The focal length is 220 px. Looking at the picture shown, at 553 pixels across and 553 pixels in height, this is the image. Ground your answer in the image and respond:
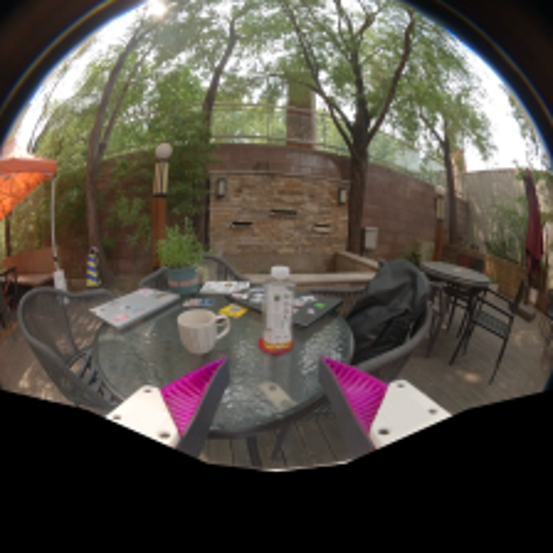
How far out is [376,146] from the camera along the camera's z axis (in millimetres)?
3514

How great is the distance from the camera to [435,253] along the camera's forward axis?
3891 mm

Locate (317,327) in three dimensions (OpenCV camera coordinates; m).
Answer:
(0.116, 0.153, 0.620)

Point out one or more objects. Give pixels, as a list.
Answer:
- round glass table (149, 354)
- white cap (280, 272)

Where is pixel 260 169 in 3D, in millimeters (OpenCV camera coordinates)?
(-293, -1787, 3319)

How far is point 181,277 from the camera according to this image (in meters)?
0.795

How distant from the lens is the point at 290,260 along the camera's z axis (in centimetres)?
368.0

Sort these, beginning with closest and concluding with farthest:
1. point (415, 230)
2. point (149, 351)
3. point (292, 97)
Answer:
1. point (149, 351)
2. point (292, 97)
3. point (415, 230)

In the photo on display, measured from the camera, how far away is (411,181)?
12.608 ft

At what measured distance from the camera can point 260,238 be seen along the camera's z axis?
3508 millimetres

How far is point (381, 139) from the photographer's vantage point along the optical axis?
3.479m

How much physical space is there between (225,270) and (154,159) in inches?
96.20

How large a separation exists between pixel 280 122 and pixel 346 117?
1318 millimetres

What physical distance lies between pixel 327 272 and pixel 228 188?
2256 mm

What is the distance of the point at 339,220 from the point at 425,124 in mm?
3971

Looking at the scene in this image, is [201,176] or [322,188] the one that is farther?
[322,188]

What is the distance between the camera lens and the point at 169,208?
2.628m

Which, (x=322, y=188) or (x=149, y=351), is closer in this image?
(x=149, y=351)
